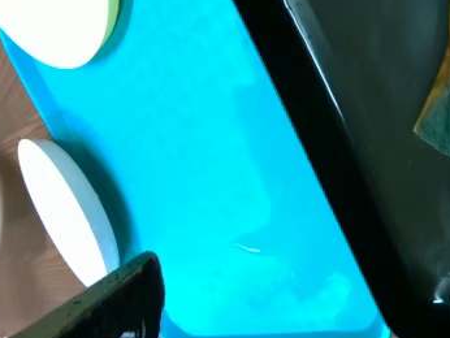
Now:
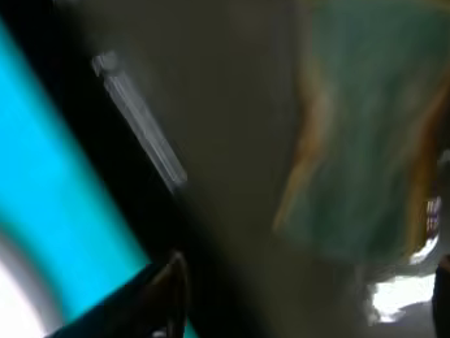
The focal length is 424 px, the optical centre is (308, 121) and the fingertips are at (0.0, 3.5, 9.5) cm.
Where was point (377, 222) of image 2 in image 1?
out of view
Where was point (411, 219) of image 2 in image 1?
out of view
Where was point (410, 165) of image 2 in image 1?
out of view
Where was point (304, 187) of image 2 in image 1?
[442, 102]
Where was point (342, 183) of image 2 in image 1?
out of view
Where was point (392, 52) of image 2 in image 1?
out of view
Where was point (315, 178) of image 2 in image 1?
out of view
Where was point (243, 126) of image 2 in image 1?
[394, 53]
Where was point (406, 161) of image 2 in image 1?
out of view
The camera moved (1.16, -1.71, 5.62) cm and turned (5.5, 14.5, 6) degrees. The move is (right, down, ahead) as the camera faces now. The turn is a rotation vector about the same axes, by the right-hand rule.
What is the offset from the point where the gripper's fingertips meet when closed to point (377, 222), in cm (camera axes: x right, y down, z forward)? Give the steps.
Same point in image 1: out of view, so can't triangulate
Depth by eye: about 14.9 cm
Right of the camera = (x - centre x) * depth / focal length = (377 - 308) * 14.9 / 424 = 2.4 cm
Down from the camera = (y - centre y) * depth / focal length = (222 - 121) * 14.9 / 424 = 3.5 cm
Offset = (right, down, depth) - fingertips = (2.4, 3.5, 14.9) - (0.0, 3.5, 9.5) = (2.4, 0.0, 5.4) cm
Is that point where the fingertips would close? no
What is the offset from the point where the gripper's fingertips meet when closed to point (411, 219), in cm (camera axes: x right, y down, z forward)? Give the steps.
Same point in image 1: out of view, so can't triangulate
Depth by eye: about 14.7 cm
Right of the camera = (x - centre x) * depth / focal length = (411 - 308) * 14.7 / 424 = 3.6 cm
Down from the camera = (y - centre y) * depth / focal length = (219 - 121) * 14.7 / 424 = 3.4 cm
Offset = (right, down, depth) - fingertips = (3.6, 3.4, 14.7) - (0.0, 3.5, 9.5) = (3.6, -0.1, 5.2) cm
Is that point where the fingertips would close? no
